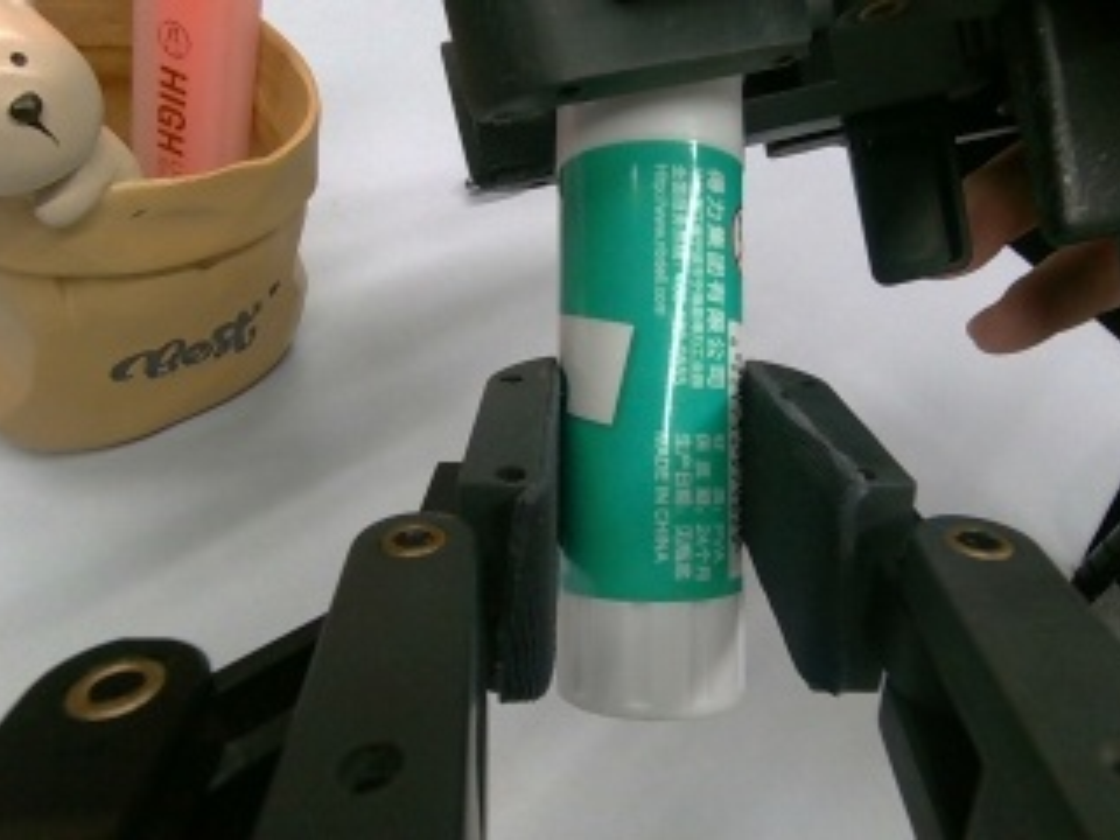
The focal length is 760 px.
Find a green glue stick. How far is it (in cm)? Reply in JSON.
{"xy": [652, 264], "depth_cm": 8.6}
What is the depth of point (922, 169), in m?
0.143
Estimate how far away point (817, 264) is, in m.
0.337
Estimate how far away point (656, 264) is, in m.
0.086
